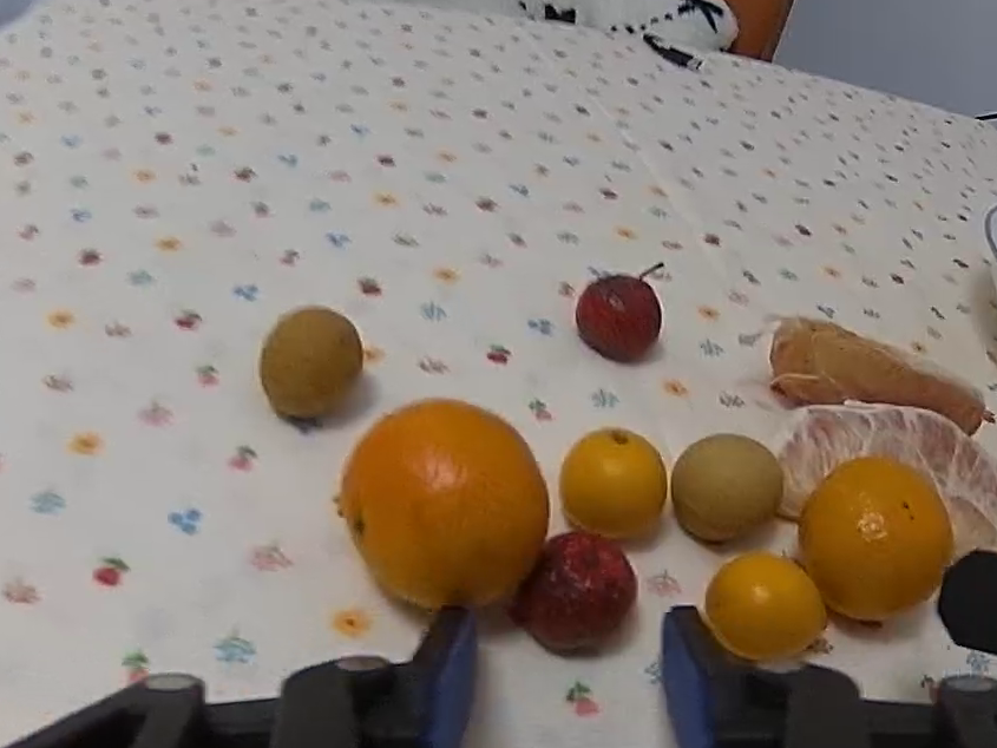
### Along the image's horizontal, which way should someone push the large orange at column 441, row 502 to move it toward the small red fruit at column 618, row 309, right or left?
right

### In image terms, which way, left or right, should the gripper shift to go from the small red fruit at column 618, row 309 over to the large orange at column 441, row 502?
left

### If a function returns true when its first argument is farther from the camera, does `check(the large orange at column 441, row 502, the small red fruit at column 618, row 309)` return true?
no

